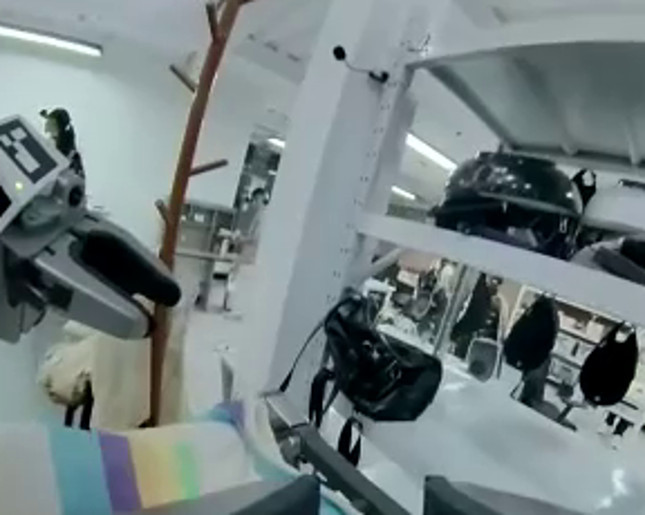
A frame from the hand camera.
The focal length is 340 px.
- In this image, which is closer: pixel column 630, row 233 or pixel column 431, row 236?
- Pixel column 630, row 233.
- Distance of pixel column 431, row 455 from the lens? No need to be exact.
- 0.60 m.
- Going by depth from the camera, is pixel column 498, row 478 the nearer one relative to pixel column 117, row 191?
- Yes.
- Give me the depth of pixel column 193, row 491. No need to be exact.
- 0.23 m.
